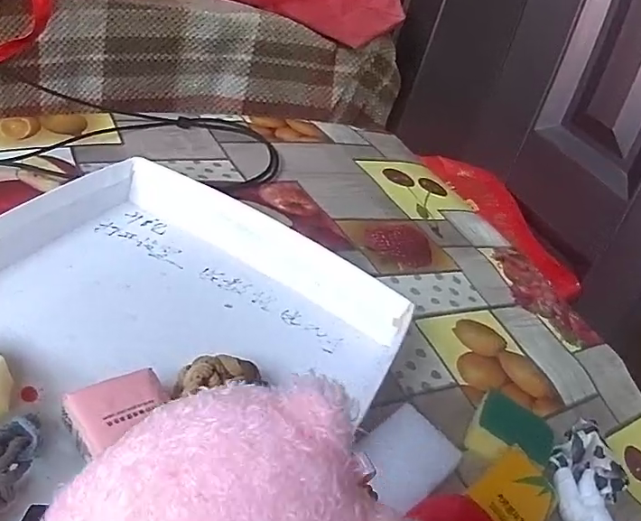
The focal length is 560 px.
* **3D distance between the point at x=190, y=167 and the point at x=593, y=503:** 0.454 m
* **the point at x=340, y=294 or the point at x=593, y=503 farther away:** the point at x=340, y=294
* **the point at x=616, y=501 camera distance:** 0.360 m
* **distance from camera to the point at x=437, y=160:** 0.963 m
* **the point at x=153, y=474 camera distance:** 0.082 m
